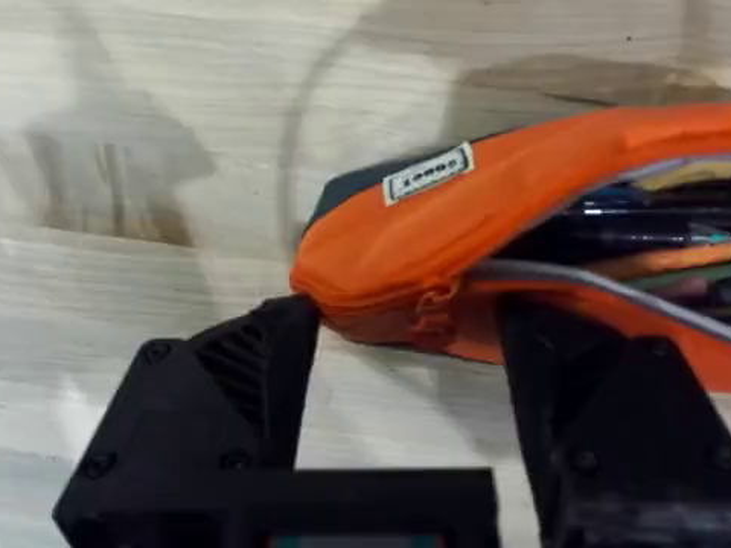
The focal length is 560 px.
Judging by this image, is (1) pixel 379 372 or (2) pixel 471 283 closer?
(2) pixel 471 283

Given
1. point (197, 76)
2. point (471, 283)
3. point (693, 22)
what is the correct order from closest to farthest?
point (471, 283) → point (693, 22) → point (197, 76)

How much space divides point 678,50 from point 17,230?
320mm

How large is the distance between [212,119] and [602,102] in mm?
174

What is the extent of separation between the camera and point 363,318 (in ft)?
0.672

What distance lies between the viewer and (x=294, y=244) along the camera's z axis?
0.272m

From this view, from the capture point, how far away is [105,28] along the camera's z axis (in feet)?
0.837

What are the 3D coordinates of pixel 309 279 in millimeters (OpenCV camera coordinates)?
(-21, 2, 214)

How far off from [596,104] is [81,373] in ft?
0.964

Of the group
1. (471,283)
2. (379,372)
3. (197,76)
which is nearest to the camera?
(471,283)

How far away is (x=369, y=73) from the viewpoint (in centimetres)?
24.3

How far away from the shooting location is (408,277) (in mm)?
195

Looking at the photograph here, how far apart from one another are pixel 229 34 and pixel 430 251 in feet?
0.457

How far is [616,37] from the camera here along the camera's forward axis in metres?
0.223

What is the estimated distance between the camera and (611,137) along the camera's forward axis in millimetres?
180

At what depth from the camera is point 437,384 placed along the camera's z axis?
28.3cm

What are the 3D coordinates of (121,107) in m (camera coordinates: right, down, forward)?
(-0.112, -0.077, 0.265)

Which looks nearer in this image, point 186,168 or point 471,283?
point 471,283

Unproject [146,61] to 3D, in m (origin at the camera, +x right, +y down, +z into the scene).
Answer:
(-0.098, -0.096, 0.257)

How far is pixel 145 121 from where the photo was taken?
26.5cm

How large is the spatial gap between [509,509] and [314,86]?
0.786ft

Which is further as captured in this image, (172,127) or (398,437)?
(398,437)

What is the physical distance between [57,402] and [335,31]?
0.250m
